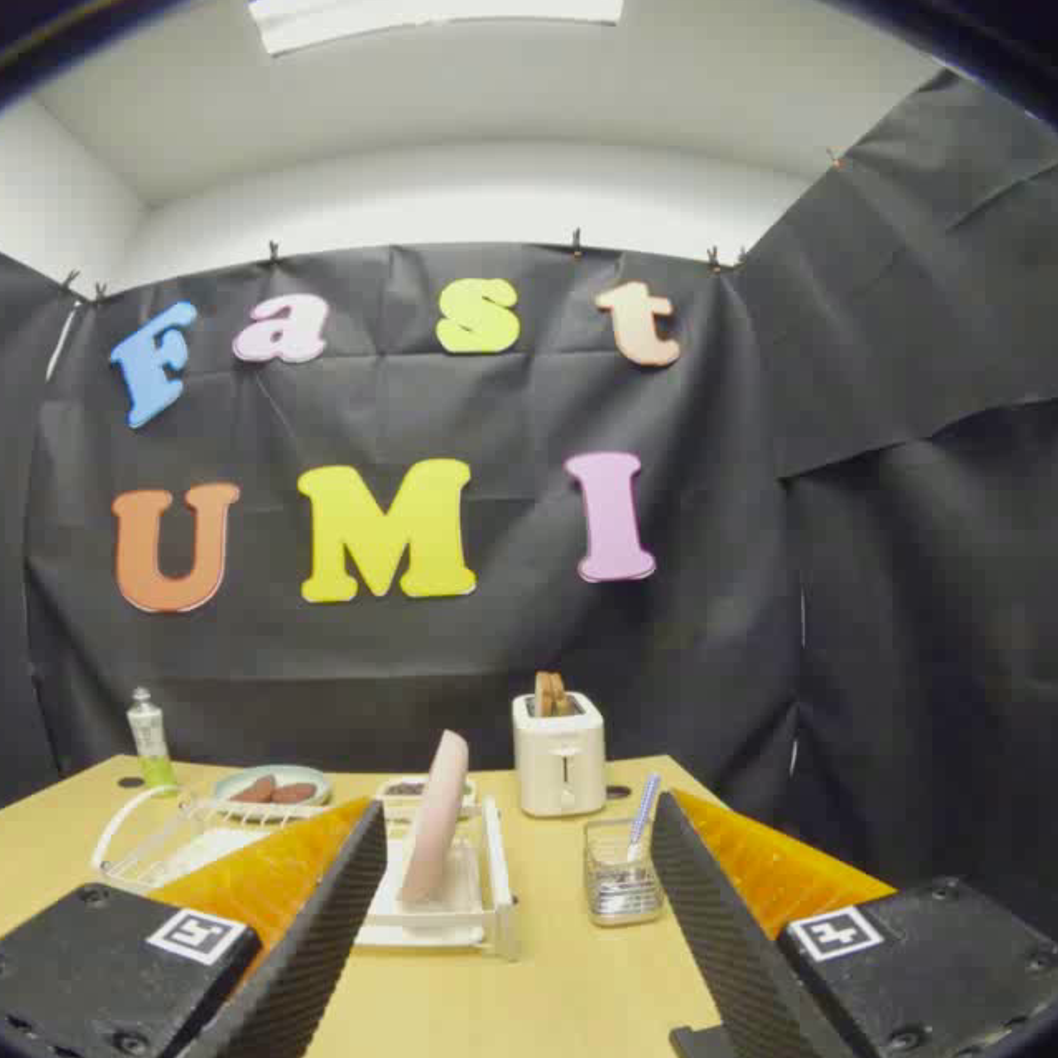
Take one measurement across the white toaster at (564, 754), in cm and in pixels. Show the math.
True size ≈ 12.2 cm
Edges: (515, 756), (603, 753)
Size in the image = √((603 - 515)² + (756 - 753)²) = 88 px
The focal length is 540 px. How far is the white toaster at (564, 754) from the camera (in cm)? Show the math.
Depth = focal length × true size / size in the image = 540 × 12.2 / 88 = 74.9 cm
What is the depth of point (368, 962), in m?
0.34
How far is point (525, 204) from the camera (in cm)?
113.7
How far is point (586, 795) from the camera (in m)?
0.70
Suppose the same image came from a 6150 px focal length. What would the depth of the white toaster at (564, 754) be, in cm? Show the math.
Depth = focal length × true size / size in the image = 6150 × 12.2 / 88 = 852.6 cm
